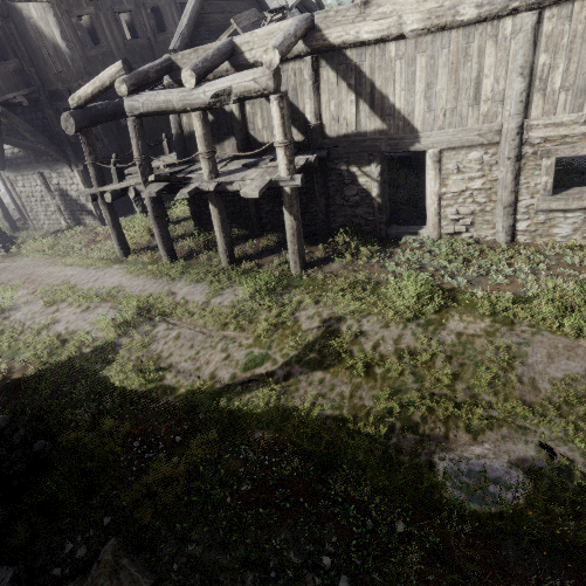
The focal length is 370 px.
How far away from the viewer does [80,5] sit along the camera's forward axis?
13.6 meters

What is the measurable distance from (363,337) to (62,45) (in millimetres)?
14666

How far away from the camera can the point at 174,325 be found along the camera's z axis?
371 inches

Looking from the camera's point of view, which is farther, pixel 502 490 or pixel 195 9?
pixel 195 9

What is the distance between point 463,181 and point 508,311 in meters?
3.81

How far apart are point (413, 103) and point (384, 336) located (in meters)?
5.94

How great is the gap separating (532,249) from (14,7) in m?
18.5

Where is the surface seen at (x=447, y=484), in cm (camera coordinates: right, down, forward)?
(221, 277, 540)

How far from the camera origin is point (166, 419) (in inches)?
284

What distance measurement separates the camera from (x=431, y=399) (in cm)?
652

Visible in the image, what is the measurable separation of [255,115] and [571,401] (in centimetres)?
1022

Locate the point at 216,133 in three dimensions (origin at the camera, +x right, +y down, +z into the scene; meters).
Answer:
(-2.44, -5.03, 11.99)

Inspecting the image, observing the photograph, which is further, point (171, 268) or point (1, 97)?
point (1, 97)

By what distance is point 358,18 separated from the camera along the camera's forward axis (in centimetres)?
913

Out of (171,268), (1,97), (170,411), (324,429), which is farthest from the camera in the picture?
(1,97)

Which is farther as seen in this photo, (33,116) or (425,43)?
(33,116)

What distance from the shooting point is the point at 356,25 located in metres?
9.19

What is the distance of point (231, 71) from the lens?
35.3 feet

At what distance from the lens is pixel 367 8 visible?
8997 mm

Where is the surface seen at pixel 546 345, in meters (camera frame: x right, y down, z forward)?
(4.66, 0.99, 7.10)

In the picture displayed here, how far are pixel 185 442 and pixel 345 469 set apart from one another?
2952mm

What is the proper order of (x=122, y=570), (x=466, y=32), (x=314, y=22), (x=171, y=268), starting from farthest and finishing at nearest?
1. (x=171, y=268)
2. (x=314, y=22)
3. (x=466, y=32)
4. (x=122, y=570)

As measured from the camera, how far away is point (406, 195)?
13.7 metres
